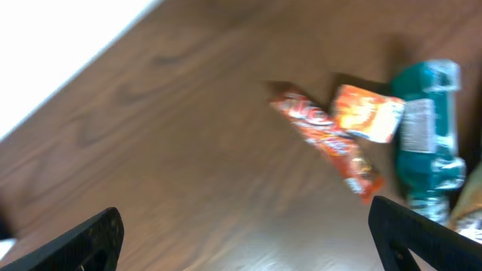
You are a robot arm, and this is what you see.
### Which piece, right or left, would the long red wrapper at x=324, y=139 land in if the picture were sliced top to bottom at a point between the teal pack at x=425, y=129 and the long red wrapper at x=324, y=139?
left

### Suppose a toy car drives from the long red wrapper at x=324, y=139 straight to the photo's left side. Does it have to cross the middle of the photo?
yes

